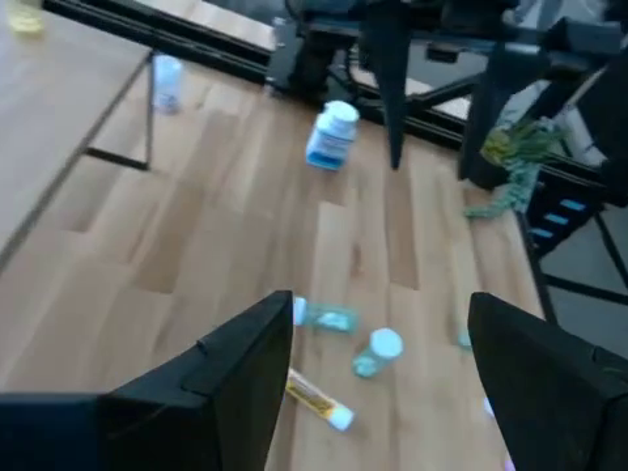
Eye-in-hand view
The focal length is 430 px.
Q1. In the picture from the camera on the wrist, what's the up/down difference between the cap near (387, 344) and the gripper's direction line?
A1. 16.1 centimeters down

Q2. how far do I still have to push forward to be even with the cap near (387, 344)
A2. ~22.5 centimeters

